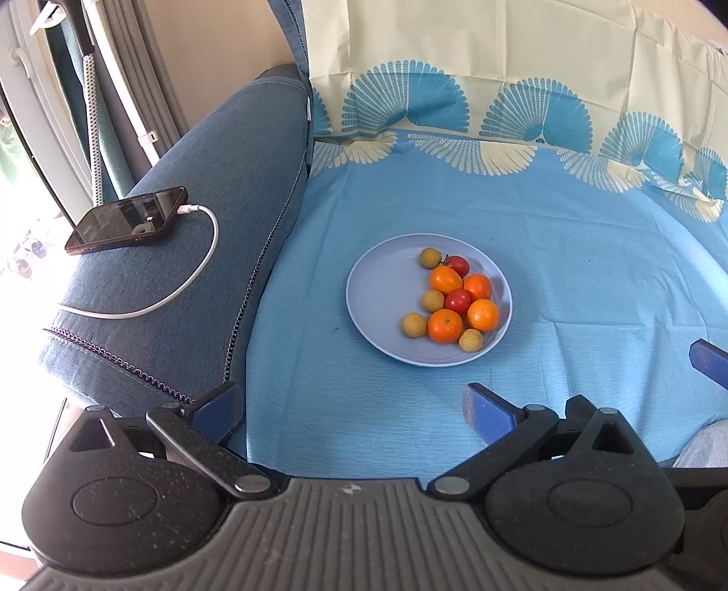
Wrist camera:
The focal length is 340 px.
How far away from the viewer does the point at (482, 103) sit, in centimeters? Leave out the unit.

56.0

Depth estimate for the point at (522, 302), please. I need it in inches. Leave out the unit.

15.6

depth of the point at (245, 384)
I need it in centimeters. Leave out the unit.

33.0

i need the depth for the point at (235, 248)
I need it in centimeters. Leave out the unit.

36.8

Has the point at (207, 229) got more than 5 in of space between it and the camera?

yes

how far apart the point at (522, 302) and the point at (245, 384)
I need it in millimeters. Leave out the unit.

344

